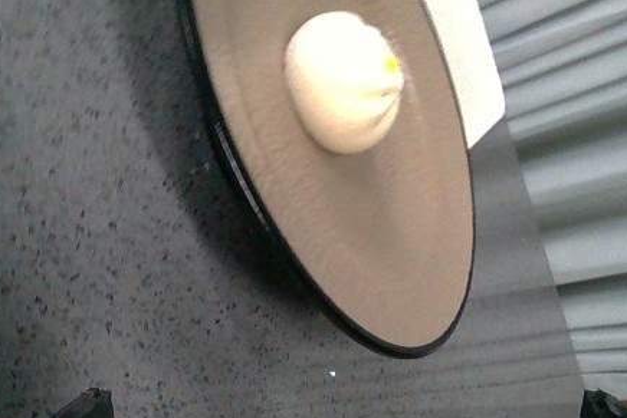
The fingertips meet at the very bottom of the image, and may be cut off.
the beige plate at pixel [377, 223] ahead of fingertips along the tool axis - 177 millimeters.
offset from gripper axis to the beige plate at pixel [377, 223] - Right by 34 millimeters / down by 45 millimeters.
